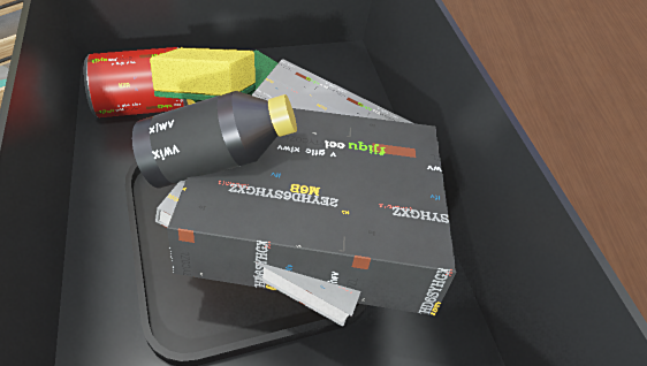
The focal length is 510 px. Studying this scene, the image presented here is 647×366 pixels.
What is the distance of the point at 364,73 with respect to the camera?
68.2cm

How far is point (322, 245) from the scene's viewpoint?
35.7 centimetres

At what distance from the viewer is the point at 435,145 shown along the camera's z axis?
1.471 ft

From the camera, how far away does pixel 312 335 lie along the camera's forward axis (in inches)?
18.38

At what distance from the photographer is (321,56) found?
69.2 cm

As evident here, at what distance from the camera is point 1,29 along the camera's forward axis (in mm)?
1487

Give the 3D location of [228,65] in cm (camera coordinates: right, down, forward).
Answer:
(-8.9, -11.1, 46.4)

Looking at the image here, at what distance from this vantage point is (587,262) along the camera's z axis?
36.1 cm

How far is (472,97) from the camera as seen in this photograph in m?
0.467

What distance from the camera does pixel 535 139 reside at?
74.00 inches

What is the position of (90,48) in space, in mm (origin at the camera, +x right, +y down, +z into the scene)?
(-300, -173, 619)

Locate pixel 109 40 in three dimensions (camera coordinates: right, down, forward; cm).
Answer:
(-27.3, -18.2, 61.7)
